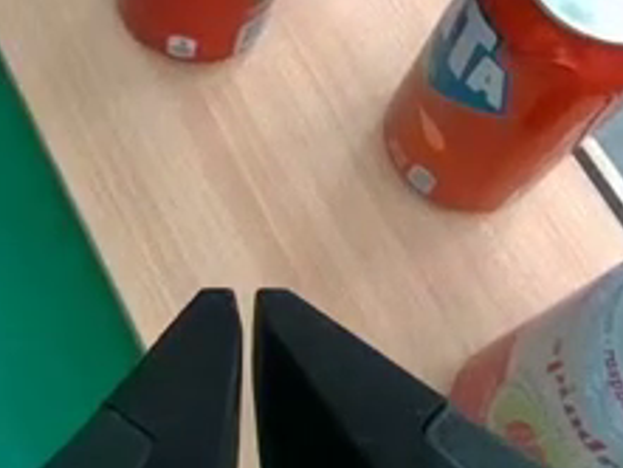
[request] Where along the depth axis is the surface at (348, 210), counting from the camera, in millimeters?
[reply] around 367 millimeters
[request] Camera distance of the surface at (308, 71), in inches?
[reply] around 15.2 inches
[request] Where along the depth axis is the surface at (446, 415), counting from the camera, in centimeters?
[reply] around 7.7 centimeters
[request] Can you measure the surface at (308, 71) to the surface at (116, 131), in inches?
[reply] around 3.3 inches
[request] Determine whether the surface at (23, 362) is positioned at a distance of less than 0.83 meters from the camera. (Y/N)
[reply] Y
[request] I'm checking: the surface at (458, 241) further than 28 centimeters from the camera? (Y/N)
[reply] Y
